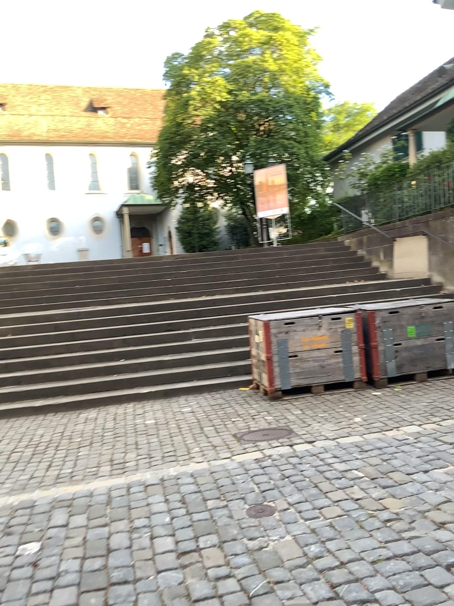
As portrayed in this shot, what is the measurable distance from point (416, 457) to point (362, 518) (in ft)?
3.53

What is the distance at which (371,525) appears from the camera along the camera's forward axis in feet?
9.10

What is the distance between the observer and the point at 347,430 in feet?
14.8

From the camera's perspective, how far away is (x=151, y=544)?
111 inches

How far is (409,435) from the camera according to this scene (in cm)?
421

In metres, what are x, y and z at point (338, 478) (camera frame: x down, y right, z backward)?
(1.26, 0.78, -3.49)

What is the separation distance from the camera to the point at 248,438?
15.1 feet

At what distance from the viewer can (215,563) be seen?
2564mm

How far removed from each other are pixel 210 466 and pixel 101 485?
2.76ft

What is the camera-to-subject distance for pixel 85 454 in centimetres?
454

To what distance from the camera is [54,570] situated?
2.62 meters

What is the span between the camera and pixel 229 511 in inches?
124

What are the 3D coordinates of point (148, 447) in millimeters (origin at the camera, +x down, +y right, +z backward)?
(1375, -702, -4582)

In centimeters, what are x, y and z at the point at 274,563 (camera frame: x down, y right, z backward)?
(133, 24, -251)
